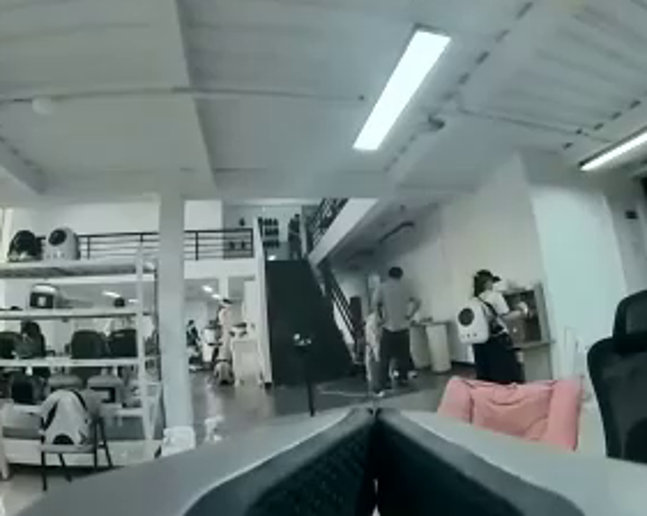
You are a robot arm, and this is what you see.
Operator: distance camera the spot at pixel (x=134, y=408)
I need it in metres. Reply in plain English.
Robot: Roughly 2.64 m.
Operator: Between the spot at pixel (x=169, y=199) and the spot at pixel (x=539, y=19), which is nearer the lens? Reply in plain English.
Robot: The spot at pixel (x=539, y=19), I think.
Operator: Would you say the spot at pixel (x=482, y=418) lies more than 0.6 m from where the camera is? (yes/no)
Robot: Yes
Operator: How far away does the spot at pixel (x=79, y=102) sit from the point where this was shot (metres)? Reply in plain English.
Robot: I'd estimate 2.25 m.
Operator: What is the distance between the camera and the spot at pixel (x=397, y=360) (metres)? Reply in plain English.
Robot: 4.21 m.
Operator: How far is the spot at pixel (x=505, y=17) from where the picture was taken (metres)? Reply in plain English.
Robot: The depth is 1.67 m.
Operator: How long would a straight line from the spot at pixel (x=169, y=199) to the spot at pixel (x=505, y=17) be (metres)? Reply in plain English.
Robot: ~3.37 m
